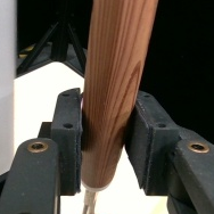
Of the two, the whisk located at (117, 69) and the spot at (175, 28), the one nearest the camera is the whisk located at (117, 69).
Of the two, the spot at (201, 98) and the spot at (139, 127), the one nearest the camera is the spot at (139, 127).
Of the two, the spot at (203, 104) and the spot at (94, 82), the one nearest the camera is the spot at (94, 82).
